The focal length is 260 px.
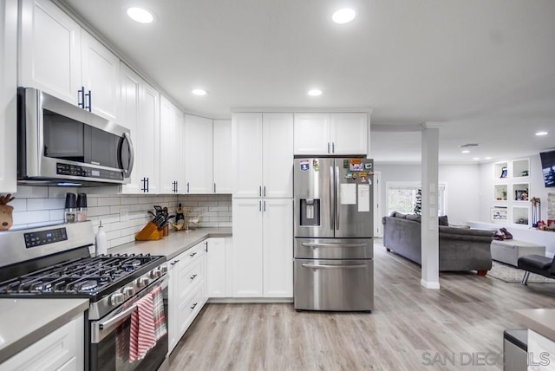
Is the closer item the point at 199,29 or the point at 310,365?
the point at 199,29

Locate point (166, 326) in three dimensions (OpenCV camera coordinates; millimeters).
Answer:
(-839, 1069, 1980)

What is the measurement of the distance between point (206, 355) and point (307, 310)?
1.27 metres

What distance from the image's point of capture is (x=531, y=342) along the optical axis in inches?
40.5

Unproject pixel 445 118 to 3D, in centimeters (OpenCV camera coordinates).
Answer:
(232, -93, 361)

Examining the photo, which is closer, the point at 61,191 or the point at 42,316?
the point at 42,316

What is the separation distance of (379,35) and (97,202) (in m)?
2.47

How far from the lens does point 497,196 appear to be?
7.87 m

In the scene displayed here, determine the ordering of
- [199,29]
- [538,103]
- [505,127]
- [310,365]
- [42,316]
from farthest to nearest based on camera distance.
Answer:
[505,127] > [538,103] > [310,365] > [199,29] > [42,316]

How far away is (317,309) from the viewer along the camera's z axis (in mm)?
3051

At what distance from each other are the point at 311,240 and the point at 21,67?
2.70 metres

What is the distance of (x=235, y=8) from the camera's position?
147 centimetres

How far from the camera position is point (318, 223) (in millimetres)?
3062

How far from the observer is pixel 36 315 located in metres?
1.02

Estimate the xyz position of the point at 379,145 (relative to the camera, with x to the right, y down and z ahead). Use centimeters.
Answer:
(215, -85, 551)

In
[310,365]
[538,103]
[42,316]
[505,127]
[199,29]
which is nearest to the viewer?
[42,316]

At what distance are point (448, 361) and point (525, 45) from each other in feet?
8.30

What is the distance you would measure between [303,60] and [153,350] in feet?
7.61

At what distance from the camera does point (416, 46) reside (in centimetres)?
185

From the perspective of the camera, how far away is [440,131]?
435 centimetres

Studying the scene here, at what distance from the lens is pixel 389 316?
2996mm

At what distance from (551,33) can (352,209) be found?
6.68 feet
